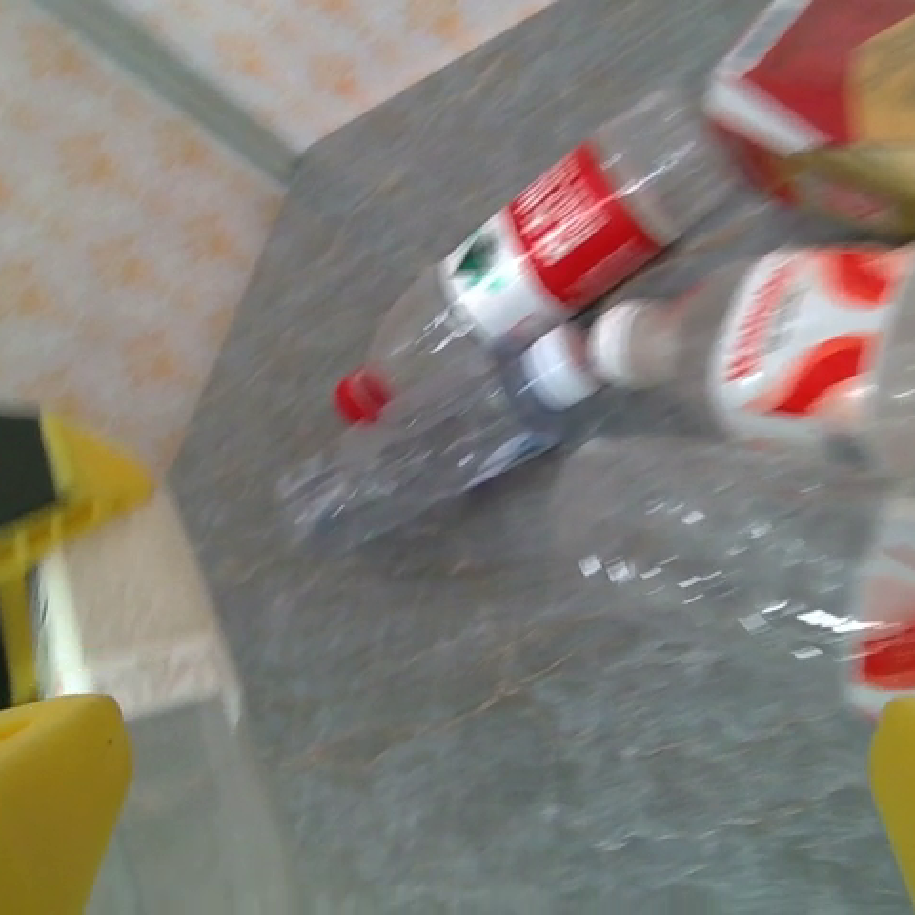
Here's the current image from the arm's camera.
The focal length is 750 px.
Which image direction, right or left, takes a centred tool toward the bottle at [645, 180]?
Right.
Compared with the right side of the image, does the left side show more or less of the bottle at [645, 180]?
Less.
